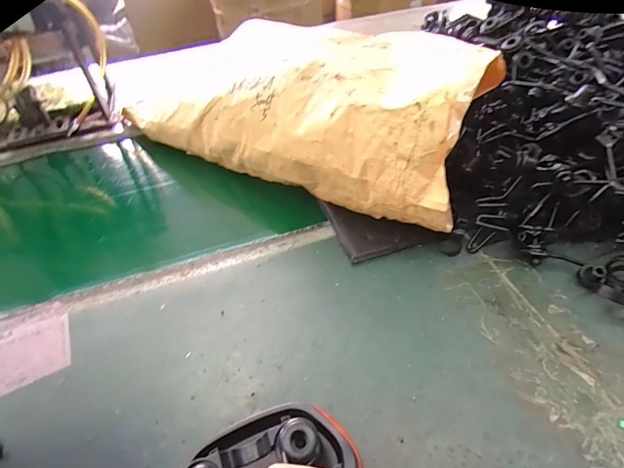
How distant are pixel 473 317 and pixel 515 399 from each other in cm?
11.6

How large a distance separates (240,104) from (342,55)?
0.203m

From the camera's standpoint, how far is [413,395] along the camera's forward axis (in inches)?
18.51

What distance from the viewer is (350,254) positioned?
2.036 ft

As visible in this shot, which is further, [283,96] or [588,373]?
[283,96]

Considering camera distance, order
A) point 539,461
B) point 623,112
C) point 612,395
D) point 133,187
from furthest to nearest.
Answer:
point 133,187, point 623,112, point 612,395, point 539,461

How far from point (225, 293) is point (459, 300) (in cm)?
35.7

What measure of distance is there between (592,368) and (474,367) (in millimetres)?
145

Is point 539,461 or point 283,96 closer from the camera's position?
point 539,461

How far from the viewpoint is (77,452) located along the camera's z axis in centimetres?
44.3

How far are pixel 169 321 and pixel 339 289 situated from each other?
0.860 ft

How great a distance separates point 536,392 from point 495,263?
0.206m

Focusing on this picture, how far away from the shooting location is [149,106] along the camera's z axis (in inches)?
38.59

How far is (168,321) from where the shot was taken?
0.573 metres

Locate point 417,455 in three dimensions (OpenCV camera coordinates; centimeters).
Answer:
(11.6, 24.6, 42.0)

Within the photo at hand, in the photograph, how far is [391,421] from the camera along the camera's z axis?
0.451m

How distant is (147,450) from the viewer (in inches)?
17.48

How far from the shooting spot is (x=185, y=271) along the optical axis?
0.634m

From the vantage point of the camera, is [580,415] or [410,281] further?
[410,281]

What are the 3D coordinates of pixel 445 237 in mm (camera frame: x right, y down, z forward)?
(224, 5, 635)

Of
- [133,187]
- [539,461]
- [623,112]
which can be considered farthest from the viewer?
[133,187]

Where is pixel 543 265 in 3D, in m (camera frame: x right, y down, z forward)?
(0.362, 0.049, 0.593)

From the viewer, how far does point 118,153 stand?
108.6 centimetres
